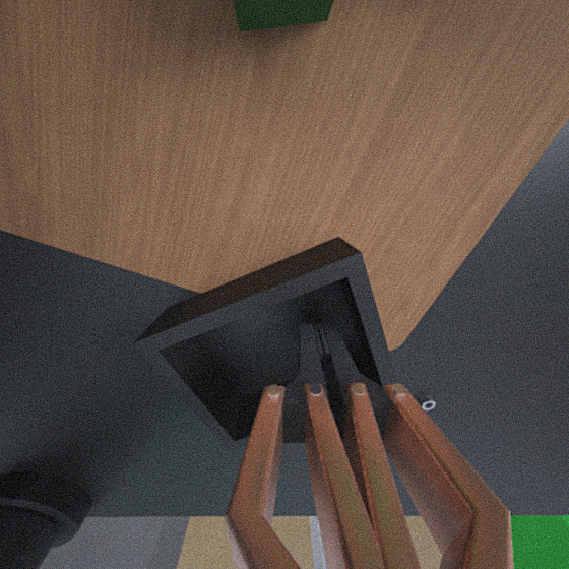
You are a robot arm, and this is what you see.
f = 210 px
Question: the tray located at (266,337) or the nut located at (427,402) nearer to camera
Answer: the tray

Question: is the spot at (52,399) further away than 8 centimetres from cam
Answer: yes

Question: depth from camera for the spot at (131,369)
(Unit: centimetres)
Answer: approximately 14.7 centimetres

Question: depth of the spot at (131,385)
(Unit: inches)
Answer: approximately 6.0 inches

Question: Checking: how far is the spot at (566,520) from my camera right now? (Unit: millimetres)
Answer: approximately 1138 millimetres

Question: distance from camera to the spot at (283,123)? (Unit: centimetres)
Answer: approximately 9.4 centimetres

